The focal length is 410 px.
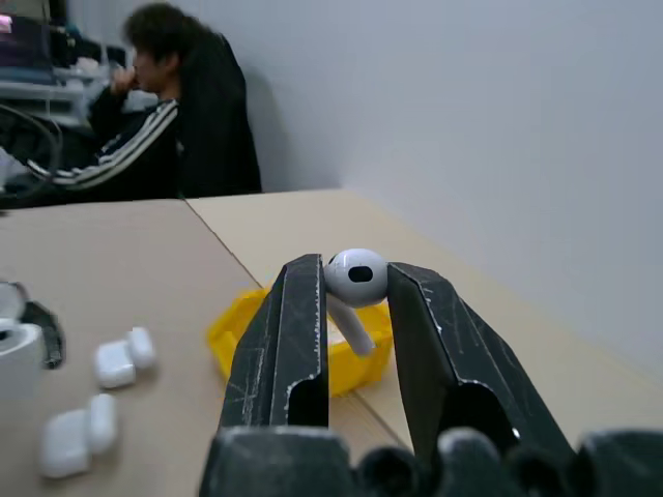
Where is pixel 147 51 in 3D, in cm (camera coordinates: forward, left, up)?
(108.2, 47.6, 52.4)

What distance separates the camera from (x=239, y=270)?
565 millimetres

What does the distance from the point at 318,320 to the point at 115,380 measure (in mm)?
355

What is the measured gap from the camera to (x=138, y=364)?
1.220 ft

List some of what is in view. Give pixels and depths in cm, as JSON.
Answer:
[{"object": "earbud", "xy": [356, 282], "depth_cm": 9.6}]

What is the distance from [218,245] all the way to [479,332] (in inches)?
23.04

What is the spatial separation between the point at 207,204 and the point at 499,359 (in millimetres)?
732

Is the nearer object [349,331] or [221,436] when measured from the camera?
[221,436]

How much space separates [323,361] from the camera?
0.198 feet

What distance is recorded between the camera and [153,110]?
110.1 cm

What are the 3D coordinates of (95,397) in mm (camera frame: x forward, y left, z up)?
(345, 196, -127)

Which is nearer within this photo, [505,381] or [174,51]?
[505,381]

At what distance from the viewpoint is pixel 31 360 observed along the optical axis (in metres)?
0.179

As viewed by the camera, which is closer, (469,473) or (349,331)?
(469,473)

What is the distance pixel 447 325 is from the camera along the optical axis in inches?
2.60

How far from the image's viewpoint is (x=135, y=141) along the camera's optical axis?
1.052 meters

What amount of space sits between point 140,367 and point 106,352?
0.033 meters

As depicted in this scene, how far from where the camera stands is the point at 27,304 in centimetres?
22.4
